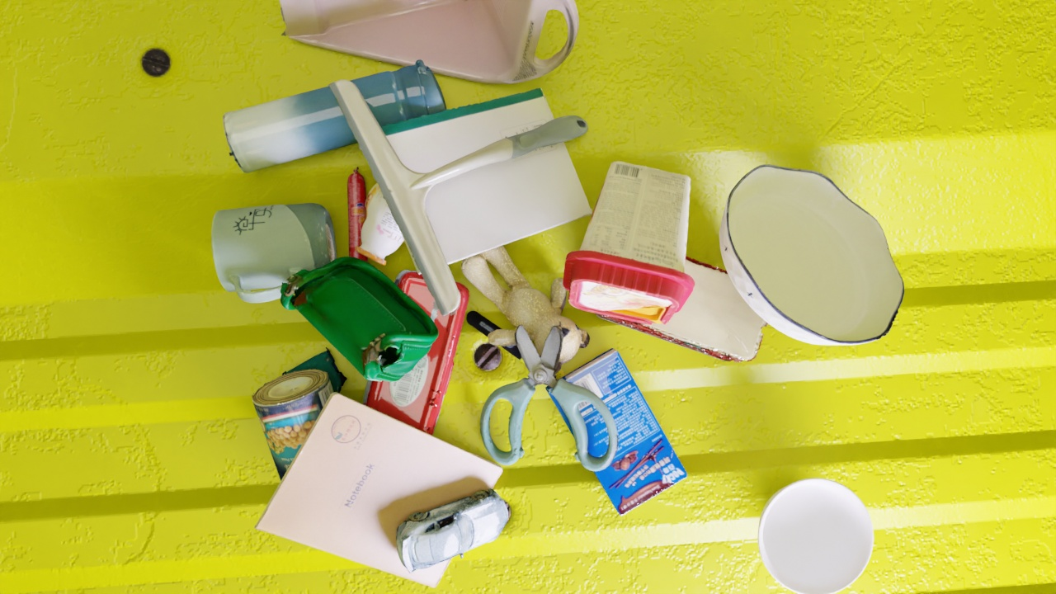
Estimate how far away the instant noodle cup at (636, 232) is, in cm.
71.0
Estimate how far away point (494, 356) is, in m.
0.799
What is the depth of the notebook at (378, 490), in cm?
75.5
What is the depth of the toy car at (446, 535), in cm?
77.1
